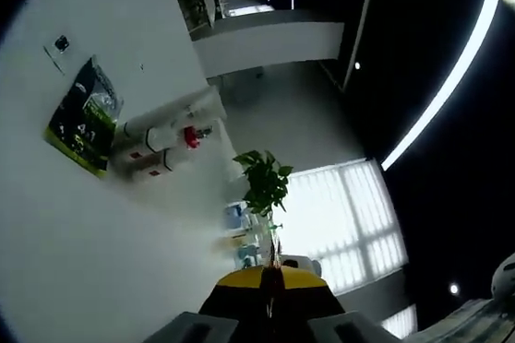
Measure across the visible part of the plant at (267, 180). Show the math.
True size ~ 31.3 cm
Edges: (260, 153), (274, 205)
Apparent size = sqrt((274 - 260)**2 + (205 - 153)**2) = 54 px
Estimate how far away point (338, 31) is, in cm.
208.6
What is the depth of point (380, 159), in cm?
265.0
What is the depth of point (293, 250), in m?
2.266
